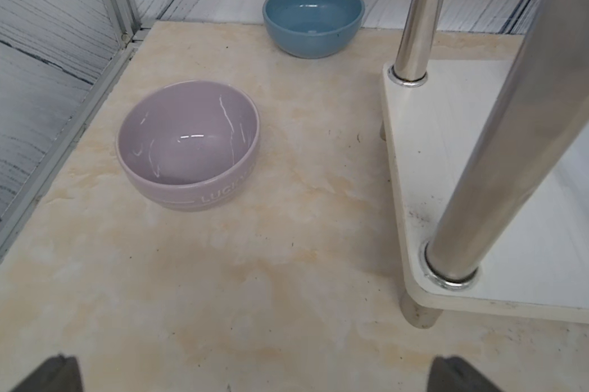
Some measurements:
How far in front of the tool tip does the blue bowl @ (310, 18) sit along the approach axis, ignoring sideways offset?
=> 43 centimeters.
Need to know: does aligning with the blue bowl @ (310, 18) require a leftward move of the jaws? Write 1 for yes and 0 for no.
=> 0
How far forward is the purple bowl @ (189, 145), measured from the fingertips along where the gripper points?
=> 24 centimeters.
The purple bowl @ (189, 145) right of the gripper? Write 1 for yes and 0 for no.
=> 0
